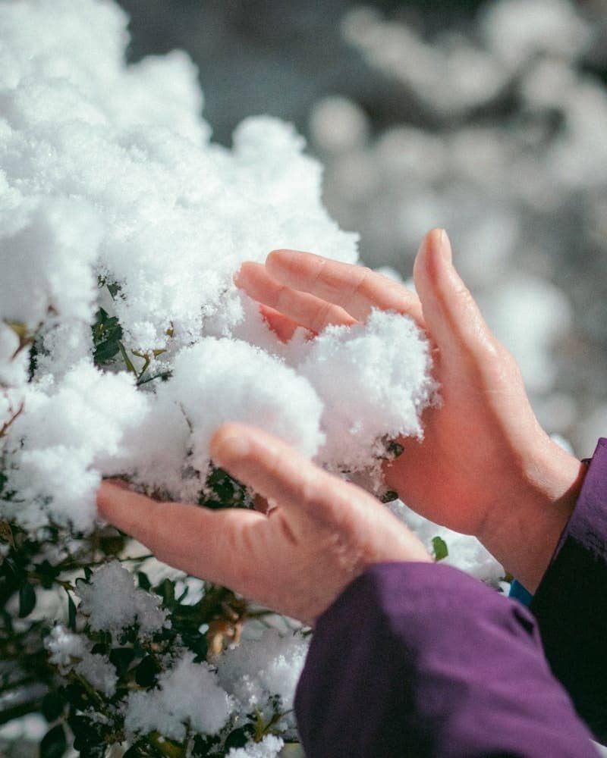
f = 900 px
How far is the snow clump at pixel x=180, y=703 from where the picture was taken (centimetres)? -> about 40.3 centimetres
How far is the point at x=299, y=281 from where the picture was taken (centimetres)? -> about 45.7 centimetres
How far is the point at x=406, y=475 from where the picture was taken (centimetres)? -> about 48.5 centimetres
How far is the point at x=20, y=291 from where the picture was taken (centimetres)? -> about 36.9 centimetres
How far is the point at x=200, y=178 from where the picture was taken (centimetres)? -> about 51.3 centimetres
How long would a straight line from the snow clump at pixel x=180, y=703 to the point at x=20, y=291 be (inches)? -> about 7.6 inches
